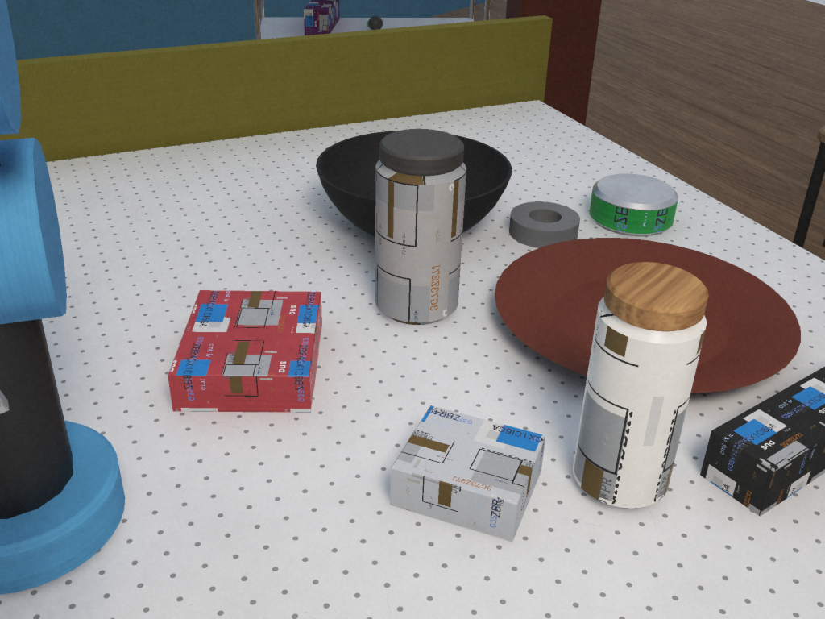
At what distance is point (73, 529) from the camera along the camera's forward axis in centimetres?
47.7

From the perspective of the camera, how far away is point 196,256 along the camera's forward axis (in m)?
0.813

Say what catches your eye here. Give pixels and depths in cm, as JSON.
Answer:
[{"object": "can", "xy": [633, 205], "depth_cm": 85.5}]

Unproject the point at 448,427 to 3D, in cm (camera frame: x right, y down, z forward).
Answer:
(2.3, 7.5, 55.9)

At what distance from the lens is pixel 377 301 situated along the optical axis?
2.392 feet

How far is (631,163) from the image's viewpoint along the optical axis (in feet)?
3.415

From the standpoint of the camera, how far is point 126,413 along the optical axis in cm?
61.2

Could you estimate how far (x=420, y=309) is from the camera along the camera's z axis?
70.6 cm

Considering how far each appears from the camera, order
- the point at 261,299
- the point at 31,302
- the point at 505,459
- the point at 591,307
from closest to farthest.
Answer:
the point at 31,302
the point at 505,459
the point at 261,299
the point at 591,307

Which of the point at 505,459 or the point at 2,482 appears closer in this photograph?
the point at 2,482

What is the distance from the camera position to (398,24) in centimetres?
268.2

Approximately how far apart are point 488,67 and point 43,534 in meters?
0.895

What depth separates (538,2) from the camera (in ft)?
6.507

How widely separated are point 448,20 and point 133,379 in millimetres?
2324

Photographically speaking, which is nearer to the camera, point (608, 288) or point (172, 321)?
point (608, 288)

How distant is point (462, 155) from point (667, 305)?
246mm

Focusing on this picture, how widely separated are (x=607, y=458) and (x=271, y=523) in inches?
8.03

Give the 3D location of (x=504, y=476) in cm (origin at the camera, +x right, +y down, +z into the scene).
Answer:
(5.5, 9.9, 52.1)
